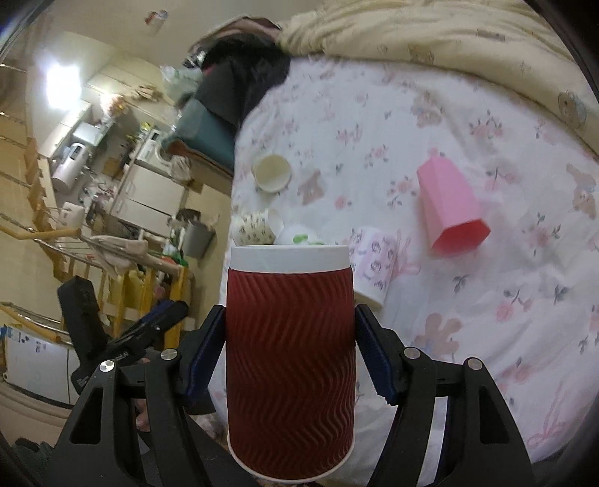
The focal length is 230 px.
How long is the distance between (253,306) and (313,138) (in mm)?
414

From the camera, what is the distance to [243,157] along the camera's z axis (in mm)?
552

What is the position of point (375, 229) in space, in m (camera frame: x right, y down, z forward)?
(0.088, -0.020, 0.227)

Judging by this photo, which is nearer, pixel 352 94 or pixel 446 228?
pixel 446 228

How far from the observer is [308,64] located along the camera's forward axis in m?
0.57

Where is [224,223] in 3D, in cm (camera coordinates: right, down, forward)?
(-46.2, -17.8, 157.9)

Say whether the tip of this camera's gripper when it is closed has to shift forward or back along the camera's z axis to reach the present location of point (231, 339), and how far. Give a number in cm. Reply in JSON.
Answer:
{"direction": "back", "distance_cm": 3.3}

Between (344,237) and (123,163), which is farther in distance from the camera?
(123,163)

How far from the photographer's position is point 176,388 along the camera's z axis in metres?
0.06

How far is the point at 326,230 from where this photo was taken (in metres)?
0.33

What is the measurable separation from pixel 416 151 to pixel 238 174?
41.1 centimetres

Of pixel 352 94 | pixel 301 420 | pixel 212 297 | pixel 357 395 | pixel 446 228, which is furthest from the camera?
pixel 212 297

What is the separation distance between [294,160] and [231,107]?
1.245 feet

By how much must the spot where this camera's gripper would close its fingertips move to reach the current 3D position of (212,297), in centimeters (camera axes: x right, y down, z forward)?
(-51.4, 28.0, 130.4)

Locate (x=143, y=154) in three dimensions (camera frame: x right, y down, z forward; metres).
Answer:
(-1.729, -1.108, 2.154)

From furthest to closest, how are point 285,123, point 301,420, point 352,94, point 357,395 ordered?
point 285,123 → point 352,94 → point 357,395 → point 301,420

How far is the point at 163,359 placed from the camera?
69 millimetres

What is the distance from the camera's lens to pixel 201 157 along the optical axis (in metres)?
0.55

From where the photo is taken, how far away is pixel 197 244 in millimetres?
1592

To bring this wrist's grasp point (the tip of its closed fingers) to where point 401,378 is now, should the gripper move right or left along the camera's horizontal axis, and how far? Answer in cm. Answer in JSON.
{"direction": "right", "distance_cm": 3.7}

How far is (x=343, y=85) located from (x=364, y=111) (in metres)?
0.13

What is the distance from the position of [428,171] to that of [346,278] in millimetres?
186

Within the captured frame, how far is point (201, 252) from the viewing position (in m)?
1.64

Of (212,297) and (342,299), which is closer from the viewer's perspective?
(342,299)

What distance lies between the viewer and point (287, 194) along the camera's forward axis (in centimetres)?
41.5

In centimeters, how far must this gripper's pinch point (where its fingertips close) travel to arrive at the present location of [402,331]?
15.2

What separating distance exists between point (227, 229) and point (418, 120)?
1.40 m
